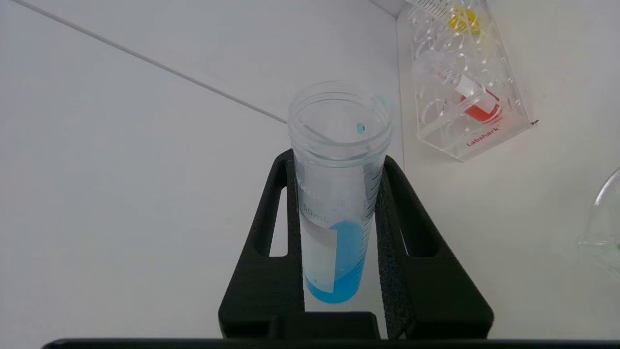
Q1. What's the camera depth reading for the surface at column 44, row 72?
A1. 28.2 centimeters, roughly.

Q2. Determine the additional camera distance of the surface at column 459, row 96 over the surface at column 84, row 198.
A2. The surface at column 459, row 96 sits 4.8 centimeters further back.

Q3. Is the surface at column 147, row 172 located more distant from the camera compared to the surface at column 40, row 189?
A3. Yes.

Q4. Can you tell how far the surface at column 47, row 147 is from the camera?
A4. Roughly 26.0 centimeters from the viewpoint.

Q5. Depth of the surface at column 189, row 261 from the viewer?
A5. I'd estimate 27.7 centimeters.

